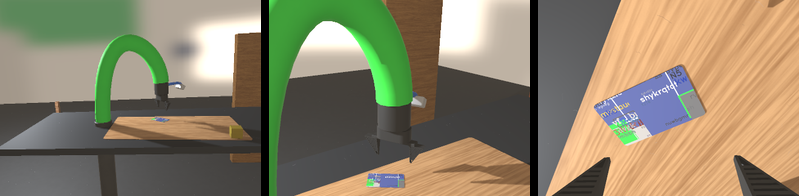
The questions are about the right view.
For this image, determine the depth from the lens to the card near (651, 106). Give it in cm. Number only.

18.4

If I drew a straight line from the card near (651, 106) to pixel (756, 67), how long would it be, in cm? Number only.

9.3

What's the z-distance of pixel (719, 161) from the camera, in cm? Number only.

22.3

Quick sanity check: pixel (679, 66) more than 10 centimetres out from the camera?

yes

